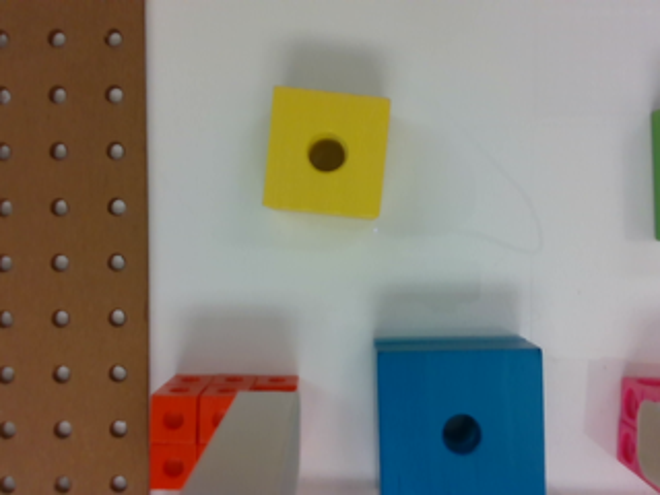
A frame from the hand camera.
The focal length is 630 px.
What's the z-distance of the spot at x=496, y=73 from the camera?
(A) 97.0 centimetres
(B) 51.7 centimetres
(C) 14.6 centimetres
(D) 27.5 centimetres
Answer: (D) 27.5 centimetres
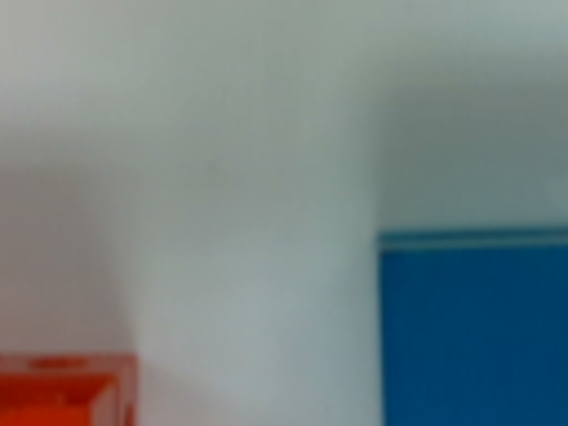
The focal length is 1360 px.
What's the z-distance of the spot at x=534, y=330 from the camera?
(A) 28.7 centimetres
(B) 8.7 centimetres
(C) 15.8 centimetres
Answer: (C) 15.8 centimetres
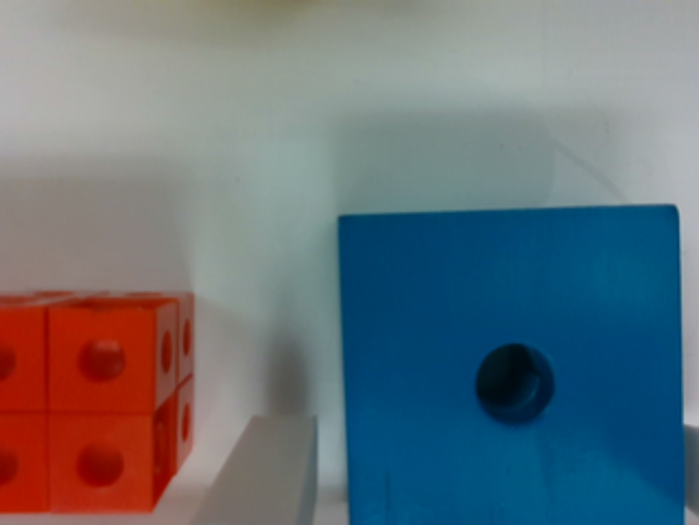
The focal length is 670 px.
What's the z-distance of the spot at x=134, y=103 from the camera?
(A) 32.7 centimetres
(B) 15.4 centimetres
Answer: (B) 15.4 centimetres
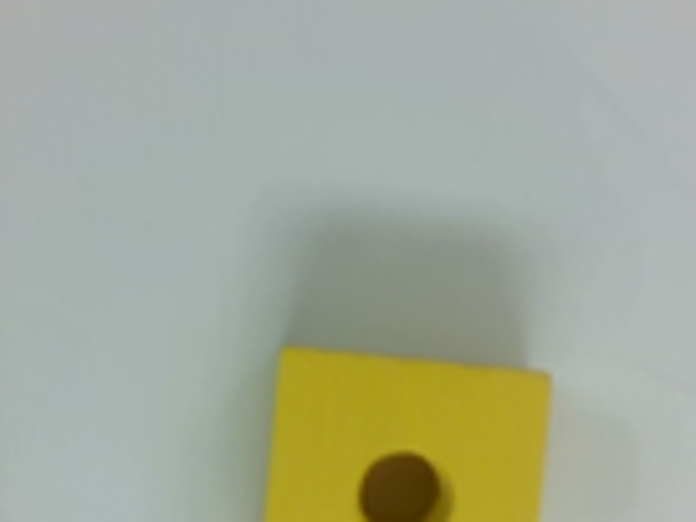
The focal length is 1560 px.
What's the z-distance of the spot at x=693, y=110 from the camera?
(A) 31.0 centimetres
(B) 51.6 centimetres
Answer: (A) 31.0 centimetres
